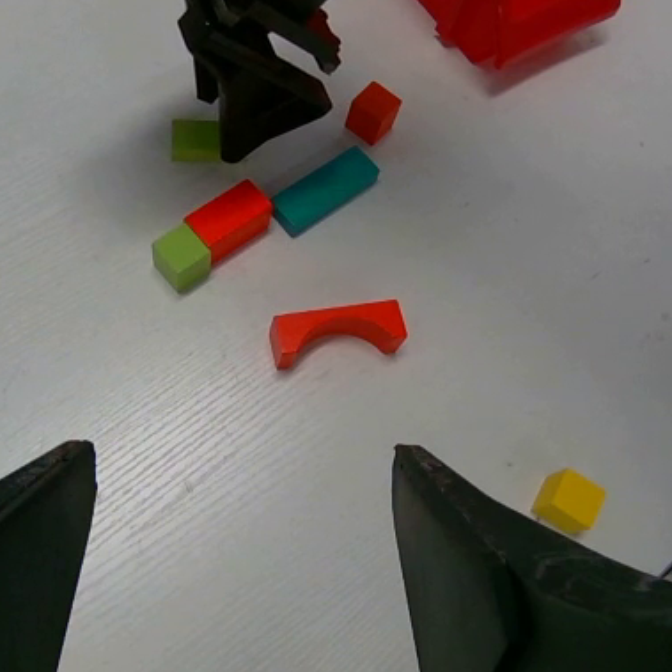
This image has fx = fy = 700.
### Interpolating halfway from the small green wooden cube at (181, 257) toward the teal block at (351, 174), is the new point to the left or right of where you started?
Right

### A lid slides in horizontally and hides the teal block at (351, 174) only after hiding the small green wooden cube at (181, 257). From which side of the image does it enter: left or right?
Left

